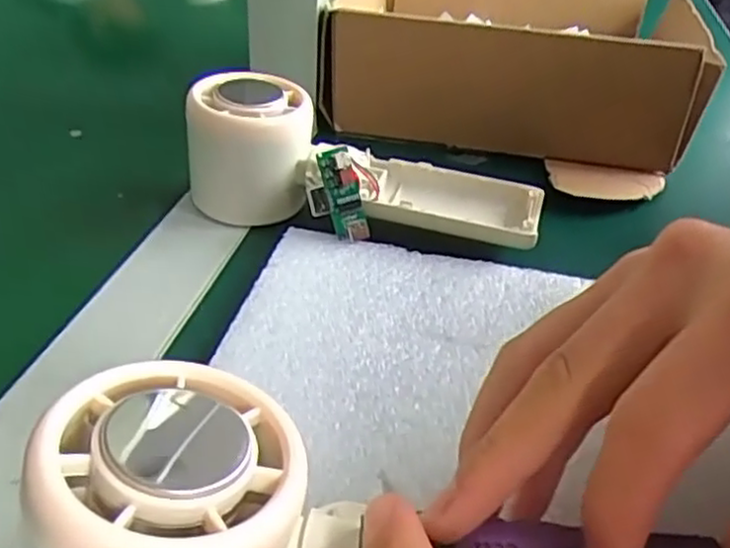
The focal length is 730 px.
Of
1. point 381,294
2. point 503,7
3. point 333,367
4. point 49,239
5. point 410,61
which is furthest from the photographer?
point 49,239

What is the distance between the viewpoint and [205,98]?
32.9 centimetres

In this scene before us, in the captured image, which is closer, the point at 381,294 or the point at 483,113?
the point at 381,294

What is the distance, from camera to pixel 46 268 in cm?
72.1

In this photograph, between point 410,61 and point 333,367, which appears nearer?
point 333,367

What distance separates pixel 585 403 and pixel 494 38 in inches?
10.74

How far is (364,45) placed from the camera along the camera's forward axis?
0.42 meters

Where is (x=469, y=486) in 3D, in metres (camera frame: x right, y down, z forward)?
(0.024, 0.049, 0.170)

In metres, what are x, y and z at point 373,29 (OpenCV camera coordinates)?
(0.005, -0.134, 0.403)

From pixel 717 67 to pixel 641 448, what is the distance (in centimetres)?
29.4

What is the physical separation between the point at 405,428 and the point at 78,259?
1.864 ft

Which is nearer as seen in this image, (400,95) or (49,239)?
(400,95)

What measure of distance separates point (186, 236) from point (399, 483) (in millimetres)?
170

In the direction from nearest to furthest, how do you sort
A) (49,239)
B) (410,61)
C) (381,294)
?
1. (381,294)
2. (410,61)
3. (49,239)

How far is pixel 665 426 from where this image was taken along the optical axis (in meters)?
0.15

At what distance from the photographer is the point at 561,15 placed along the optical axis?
682 millimetres

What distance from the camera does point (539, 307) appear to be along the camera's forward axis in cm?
28.9

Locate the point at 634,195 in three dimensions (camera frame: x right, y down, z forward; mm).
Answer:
(142, -41, 382)

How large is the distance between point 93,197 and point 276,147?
394mm

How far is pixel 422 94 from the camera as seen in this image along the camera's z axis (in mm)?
487

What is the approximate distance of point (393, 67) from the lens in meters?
0.45

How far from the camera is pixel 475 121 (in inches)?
20.54

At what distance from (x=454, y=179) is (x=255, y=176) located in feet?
0.31
